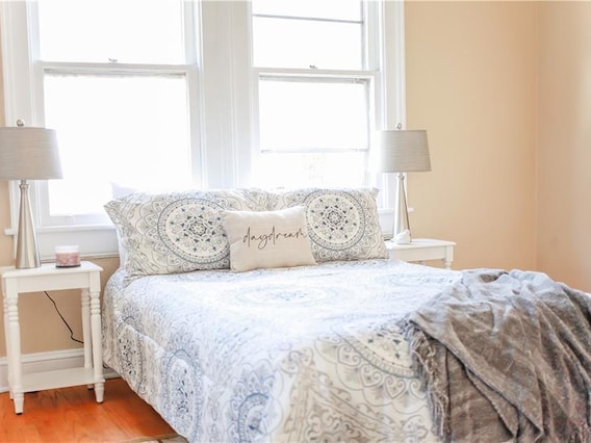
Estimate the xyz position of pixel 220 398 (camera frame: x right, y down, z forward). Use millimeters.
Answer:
(-224, 527, 2140)

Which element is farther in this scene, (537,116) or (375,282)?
(537,116)

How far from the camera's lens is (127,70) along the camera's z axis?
12.6 feet

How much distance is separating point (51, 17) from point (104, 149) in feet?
2.38

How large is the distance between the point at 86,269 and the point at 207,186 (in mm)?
891

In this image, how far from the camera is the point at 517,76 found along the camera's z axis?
4.89 meters

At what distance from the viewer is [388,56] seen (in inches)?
174

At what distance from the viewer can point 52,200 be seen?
147 inches

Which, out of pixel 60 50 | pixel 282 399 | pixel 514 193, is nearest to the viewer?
pixel 282 399

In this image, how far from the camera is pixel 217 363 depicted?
7.21 feet

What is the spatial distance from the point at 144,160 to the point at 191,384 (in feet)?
5.95

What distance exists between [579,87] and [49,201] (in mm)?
3295

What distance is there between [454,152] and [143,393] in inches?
106

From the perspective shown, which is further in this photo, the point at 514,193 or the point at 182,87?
the point at 514,193

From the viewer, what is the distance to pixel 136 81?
3887 mm

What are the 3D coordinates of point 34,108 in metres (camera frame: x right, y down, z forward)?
(-1.32, -0.57, 3.63)

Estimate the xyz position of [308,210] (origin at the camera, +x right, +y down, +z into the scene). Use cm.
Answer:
(7, -6, 370)

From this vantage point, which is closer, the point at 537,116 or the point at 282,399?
the point at 282,399

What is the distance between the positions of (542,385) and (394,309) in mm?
489

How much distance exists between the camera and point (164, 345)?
2668 millimetres

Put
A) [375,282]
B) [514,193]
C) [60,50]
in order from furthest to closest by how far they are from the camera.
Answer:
[514,193] > [60,50] > [375,282]

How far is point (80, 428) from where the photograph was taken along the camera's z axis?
307cm

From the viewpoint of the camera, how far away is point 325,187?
153 inches
